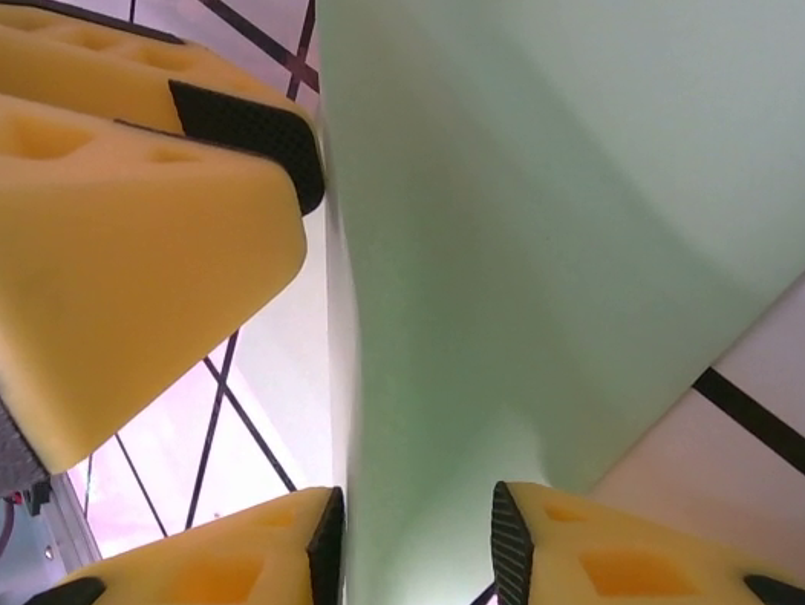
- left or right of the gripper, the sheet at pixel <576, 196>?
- Should be right.
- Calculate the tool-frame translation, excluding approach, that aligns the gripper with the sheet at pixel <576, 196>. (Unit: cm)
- It's 2.4 cm right and 4.5 cm up.
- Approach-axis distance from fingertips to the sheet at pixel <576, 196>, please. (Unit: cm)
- 2.1 cm forward.
